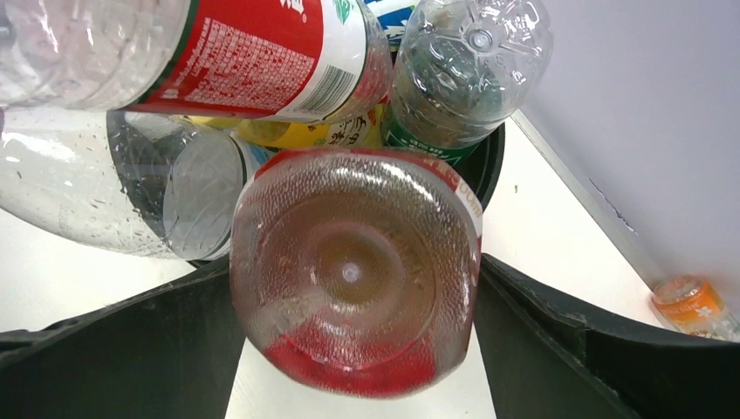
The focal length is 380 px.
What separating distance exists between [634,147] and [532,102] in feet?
0.509

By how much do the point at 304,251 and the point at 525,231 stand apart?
0.480m

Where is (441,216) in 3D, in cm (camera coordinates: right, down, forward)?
(1.9, 0.2, 9.7)

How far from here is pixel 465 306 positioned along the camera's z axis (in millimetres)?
103

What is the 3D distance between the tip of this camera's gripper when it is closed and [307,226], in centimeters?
4.9

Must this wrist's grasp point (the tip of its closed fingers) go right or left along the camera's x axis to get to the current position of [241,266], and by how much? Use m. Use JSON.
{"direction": "left", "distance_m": 0.034}

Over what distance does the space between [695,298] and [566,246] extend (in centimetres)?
15.9

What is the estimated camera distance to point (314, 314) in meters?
0.111

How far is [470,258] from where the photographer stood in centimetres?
10.2

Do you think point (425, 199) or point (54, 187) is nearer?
point (425, 199)

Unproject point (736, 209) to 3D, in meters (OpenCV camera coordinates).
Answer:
(0.416, 0.002, 0.420)

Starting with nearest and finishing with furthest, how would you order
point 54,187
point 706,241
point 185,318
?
point 185,318 < point 54,187 < point 706,241

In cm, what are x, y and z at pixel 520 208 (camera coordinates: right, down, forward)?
(21.7, 0.0, 53.0)

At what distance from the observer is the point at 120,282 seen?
0.426m

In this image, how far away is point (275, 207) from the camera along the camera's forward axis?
4.08 inches

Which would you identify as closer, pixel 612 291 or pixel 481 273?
pixel 481 273

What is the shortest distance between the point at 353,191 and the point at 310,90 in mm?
45

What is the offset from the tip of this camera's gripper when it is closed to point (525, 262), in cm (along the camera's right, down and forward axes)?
(21.9, 5.6, 36.2)

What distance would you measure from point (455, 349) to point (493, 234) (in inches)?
17.08

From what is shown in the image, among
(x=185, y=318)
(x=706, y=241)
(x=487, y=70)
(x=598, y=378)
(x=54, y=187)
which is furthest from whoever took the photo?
(x=706, y=241)

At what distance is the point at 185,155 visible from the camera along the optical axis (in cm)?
14.6

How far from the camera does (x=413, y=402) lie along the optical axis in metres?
0.443

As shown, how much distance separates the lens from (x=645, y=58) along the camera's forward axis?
41.0 cm

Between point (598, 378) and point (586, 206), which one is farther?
point (586, 206)

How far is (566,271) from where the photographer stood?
51.8cm

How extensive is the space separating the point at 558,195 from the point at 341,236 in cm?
52.7

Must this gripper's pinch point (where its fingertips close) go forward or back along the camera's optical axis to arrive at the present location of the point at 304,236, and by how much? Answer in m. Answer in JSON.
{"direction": "back", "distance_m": 0.044}
